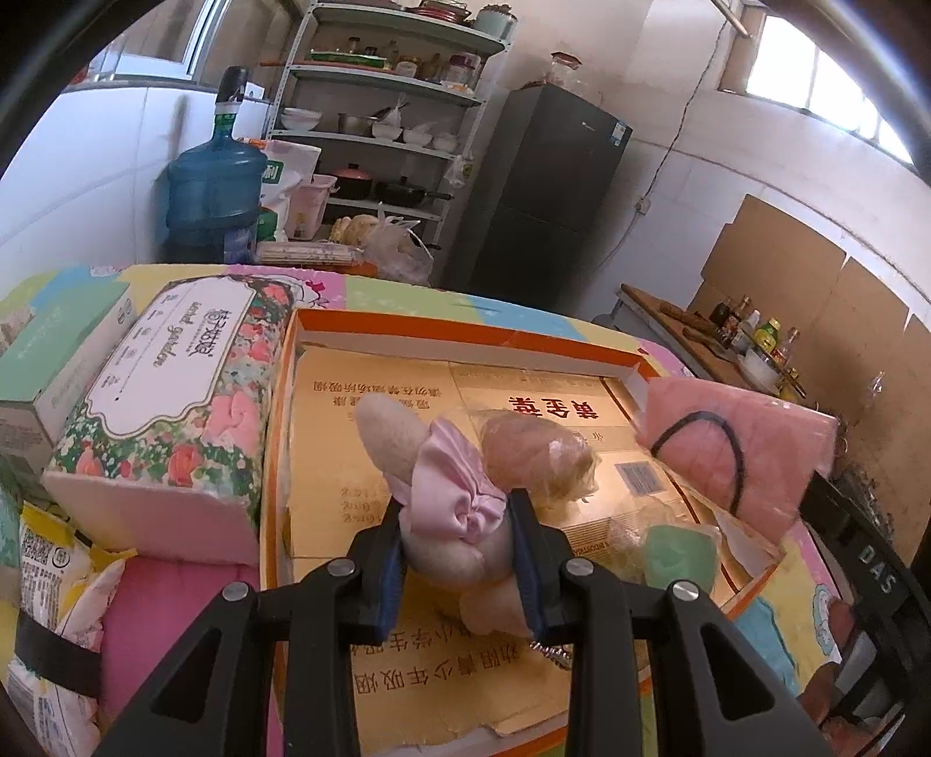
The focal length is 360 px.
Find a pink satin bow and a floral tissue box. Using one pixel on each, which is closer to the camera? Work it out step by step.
Pink satin bow: at (451, 500), depth ≈ 9.7 cm
Floral tissue box: at (156, 463), depth ≈ 7.1 cm
Depths: 7.1 < 9.7
Answer: floral tissue box
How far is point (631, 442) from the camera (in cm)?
24.8
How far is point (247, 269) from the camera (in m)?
0.278
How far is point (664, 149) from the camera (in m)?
1.307
